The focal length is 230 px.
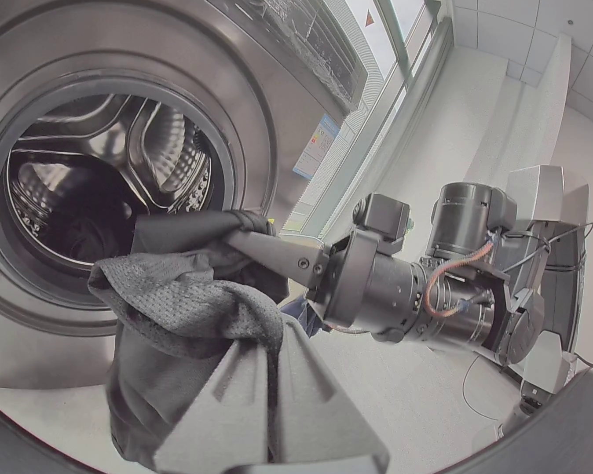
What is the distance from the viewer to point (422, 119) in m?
2.089

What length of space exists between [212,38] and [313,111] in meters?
0.190

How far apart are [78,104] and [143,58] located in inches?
12.06

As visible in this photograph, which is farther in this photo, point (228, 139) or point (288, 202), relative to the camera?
point (288, 202)

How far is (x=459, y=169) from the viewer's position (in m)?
1.967

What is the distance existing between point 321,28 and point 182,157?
1.459ft

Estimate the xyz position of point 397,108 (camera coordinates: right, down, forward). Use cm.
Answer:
(101.6, -120.4, 192.4)

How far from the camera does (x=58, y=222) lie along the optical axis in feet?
1.026

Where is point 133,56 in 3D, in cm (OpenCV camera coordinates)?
(-14.6, -16.1, 13.3)

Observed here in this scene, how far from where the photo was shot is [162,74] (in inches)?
6.39

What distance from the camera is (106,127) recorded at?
0.328 meters

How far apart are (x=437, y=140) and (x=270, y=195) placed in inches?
95.01

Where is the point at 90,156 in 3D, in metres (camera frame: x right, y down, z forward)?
(-0.427, -0.152, 0.340)

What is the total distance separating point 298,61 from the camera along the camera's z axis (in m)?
0.242

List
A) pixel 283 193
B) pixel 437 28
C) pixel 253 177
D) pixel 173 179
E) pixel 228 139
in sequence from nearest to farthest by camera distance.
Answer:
pixel 228 139
pixel 253 177
pixel 283 193
pixel 173 179
pixel 437 28

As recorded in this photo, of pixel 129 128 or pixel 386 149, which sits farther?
pixel 386 149

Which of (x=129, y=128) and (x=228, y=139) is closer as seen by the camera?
(x=228, y=139)

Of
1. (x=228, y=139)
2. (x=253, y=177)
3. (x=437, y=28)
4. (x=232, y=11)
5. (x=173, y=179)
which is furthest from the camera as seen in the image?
(x=437, y=28)

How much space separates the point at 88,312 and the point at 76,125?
1.162 feet

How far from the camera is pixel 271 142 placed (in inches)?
12.15

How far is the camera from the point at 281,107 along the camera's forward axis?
277mm

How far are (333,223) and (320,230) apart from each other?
14.4cm

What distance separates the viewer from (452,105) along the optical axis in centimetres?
194.1
